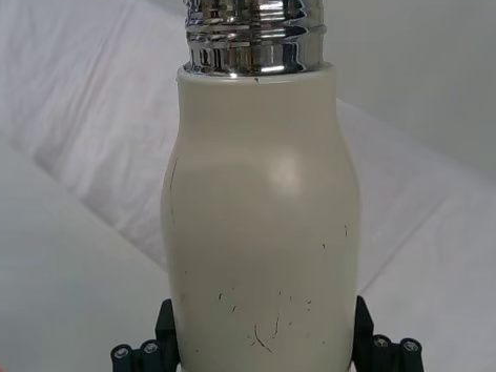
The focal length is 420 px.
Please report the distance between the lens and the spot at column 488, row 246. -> 18.2 inches.
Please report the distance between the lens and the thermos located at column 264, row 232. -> 4.5 inches.
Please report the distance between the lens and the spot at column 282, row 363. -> 5.2 inches.
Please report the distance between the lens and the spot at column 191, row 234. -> 4.8 inches.
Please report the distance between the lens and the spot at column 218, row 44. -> 4.3 inches.
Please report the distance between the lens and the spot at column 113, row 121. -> 26.1 inches.
